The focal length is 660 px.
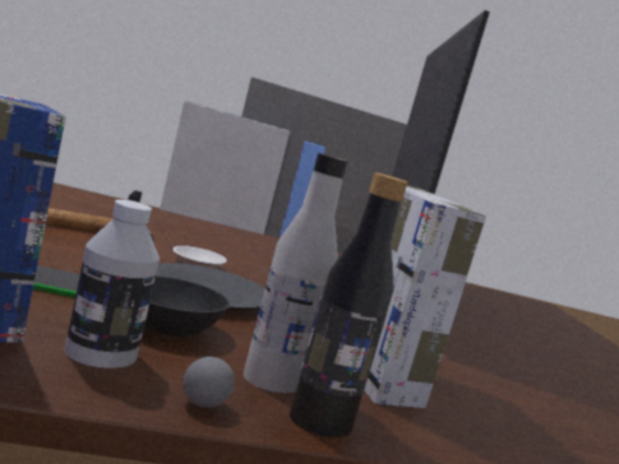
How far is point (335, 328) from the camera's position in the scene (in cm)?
55.4

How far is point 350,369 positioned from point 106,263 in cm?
22.7

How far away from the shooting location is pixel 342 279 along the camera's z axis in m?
0.551

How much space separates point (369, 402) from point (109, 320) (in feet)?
0.867

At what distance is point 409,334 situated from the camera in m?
0.656

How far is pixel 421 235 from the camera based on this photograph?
2.104ft

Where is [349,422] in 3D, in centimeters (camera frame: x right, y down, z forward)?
(3.6, 17.0, 57.4)

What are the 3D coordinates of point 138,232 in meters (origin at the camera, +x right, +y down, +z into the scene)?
(-0.148, 0.002, 0.599)

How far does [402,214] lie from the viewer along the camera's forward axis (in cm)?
69.0

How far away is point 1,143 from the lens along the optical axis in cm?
56.1

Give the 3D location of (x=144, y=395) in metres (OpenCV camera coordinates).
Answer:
(-0.137, 0.139, 0.566)

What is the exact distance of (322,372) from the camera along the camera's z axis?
56.1 cm

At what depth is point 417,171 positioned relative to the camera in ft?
3.344

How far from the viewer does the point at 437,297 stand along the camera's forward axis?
0.655 m

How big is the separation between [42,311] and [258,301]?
0.271m
